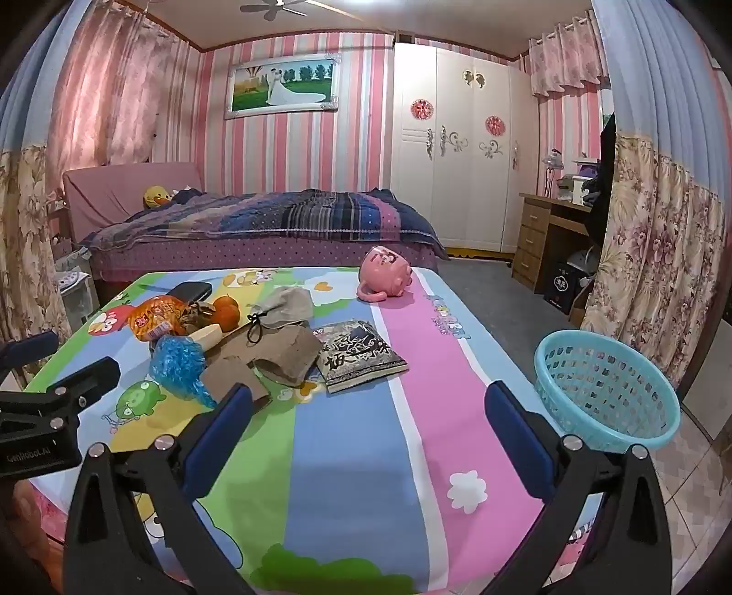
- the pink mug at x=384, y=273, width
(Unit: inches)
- ~3.3 in
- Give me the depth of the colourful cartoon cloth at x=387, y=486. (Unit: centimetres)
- ~17.8 cm
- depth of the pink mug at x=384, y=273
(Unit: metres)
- ~0.459 m
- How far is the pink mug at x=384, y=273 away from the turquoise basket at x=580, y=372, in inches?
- ~15.0 in
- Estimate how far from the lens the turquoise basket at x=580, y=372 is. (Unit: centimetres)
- ~36.0 cm
